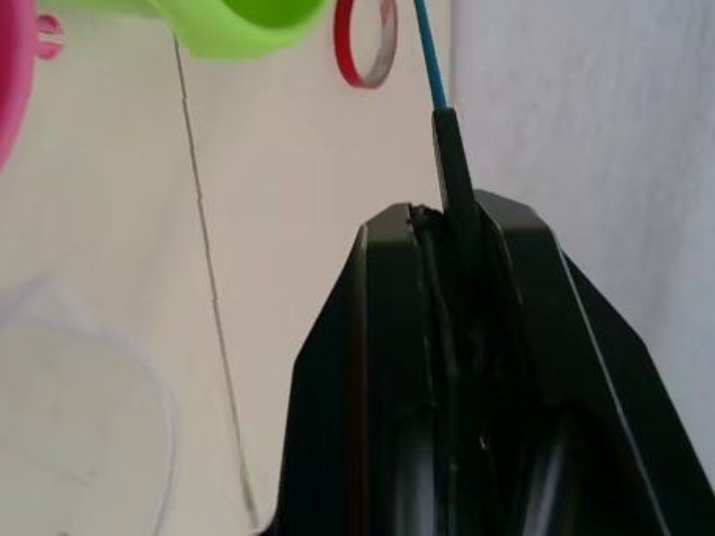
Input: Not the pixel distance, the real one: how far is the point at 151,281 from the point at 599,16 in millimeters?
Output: 499 mm.
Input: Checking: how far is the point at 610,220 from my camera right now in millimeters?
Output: 655 mm.
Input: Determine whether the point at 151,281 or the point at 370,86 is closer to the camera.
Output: The point at 151,281.
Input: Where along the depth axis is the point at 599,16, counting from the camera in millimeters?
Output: 569 mm.
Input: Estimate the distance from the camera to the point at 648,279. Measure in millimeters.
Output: 665 mm.
